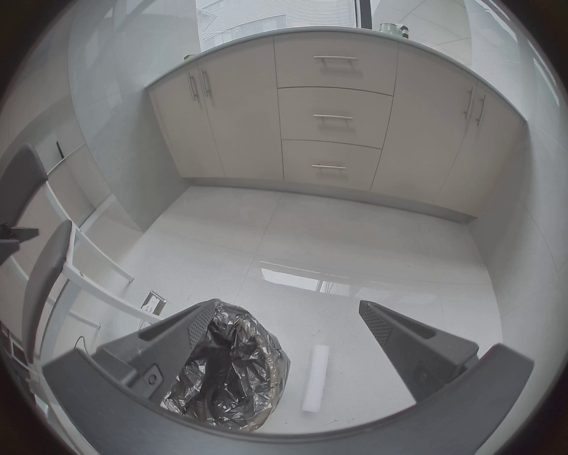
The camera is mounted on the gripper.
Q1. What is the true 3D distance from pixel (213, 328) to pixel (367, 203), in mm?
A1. 898mm.

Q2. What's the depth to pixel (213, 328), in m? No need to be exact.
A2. 0.23m.

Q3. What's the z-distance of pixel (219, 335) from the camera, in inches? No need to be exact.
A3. 9in.

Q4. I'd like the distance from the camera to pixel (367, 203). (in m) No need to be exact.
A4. 0.81m.

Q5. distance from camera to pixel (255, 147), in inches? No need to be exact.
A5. 28in.

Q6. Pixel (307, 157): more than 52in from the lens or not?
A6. No.

